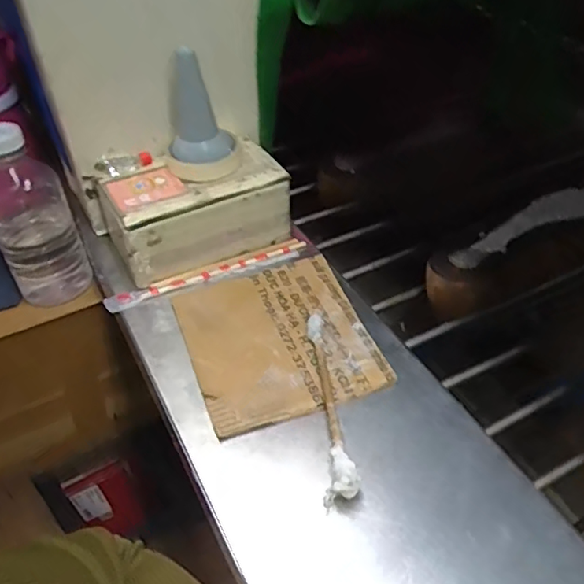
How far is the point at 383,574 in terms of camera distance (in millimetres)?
425

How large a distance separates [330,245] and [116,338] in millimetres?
323

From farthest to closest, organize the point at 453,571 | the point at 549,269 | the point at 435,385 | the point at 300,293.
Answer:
1. the point at 549,269
2. the point at 300,293
3. the point at 435,385
4. the point at 453,571

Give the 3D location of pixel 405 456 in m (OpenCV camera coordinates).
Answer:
(0.096, 0.139, 0.491)

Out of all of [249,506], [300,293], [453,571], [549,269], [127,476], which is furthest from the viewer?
[127,476]

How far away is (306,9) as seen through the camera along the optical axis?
2.170 feet

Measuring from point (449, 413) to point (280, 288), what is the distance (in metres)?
0.223

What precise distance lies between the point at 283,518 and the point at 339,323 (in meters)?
0.209

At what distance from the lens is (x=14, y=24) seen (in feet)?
2.716

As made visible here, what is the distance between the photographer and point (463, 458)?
0.490 m

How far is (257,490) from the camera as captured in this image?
0.474 metres

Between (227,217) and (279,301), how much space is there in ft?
0.366

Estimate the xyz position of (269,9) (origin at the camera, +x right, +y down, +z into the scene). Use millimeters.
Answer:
(-25, -314, 647)

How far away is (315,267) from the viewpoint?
2.175 feet

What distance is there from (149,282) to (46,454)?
1.345 feet

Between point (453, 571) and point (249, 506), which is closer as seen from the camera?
point (453, 571)

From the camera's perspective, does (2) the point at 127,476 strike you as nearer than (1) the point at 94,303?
No

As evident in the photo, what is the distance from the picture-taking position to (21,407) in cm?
79.9

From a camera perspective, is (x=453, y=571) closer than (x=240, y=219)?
Yes

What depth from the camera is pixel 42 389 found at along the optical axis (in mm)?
798

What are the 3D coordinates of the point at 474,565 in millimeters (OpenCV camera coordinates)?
(134, 200, 425)

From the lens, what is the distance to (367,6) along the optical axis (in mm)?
726

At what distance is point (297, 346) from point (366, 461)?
13.8 centimetres
